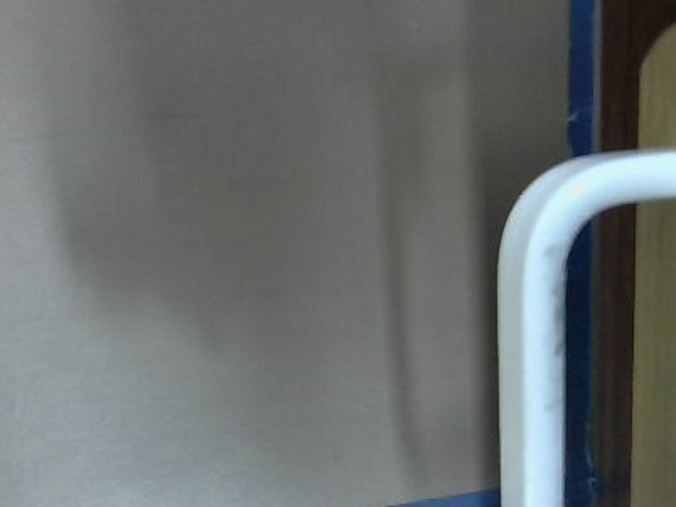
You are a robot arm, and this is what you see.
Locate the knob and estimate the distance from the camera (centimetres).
Knob not found.
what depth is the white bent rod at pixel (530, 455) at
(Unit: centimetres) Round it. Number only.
15
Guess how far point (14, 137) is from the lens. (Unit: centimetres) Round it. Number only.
25
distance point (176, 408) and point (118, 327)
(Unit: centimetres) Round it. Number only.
4
